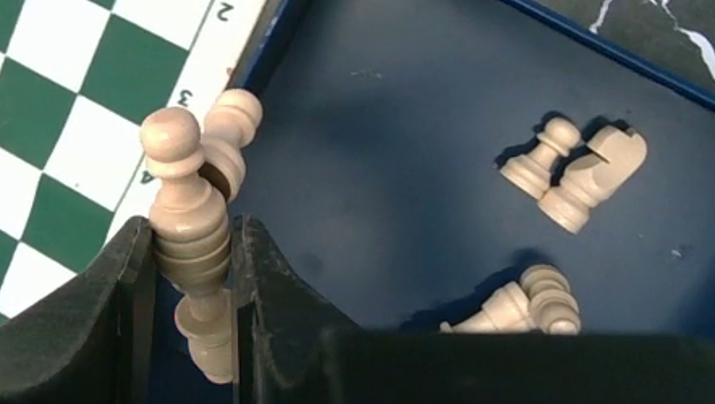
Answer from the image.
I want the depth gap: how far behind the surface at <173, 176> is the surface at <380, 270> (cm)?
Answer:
15.2
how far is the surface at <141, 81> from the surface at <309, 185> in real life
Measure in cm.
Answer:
7.9
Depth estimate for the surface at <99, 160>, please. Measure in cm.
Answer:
27.7
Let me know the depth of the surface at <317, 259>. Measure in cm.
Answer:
27.8
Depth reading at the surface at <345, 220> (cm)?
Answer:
27.3
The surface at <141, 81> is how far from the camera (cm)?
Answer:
26.8
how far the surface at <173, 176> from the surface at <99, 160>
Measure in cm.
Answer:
16.9
